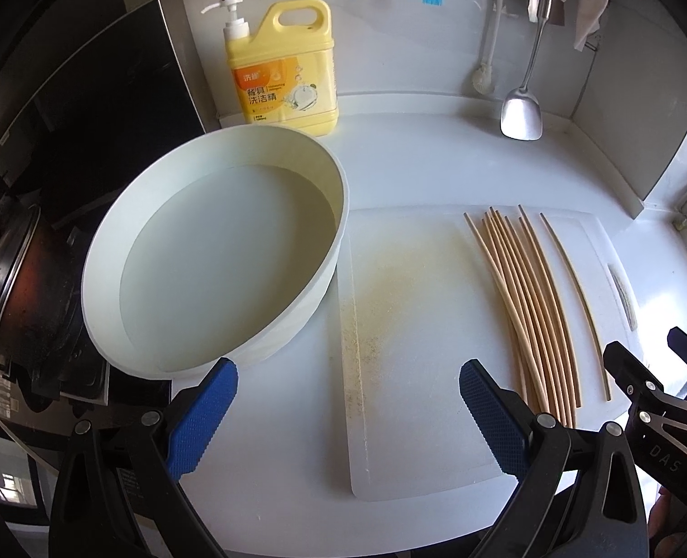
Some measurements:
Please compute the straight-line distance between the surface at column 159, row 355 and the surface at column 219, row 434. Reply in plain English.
Straight line: 9.1 cm.
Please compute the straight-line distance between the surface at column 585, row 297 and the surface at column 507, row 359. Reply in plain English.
Straight line: 13.5 cm.
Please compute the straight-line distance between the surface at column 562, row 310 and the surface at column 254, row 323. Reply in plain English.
Straight line: 29.3 cm.
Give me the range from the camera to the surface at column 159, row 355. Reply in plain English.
It's 20.9 cm away.
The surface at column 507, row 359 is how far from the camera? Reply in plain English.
Estimated at 20.3 cm.
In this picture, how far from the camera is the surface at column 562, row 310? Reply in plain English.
21.2 cm, roughly.
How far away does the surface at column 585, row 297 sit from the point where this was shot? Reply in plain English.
21.9 cm.
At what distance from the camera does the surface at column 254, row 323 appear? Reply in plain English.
22.2 cm from the camera.
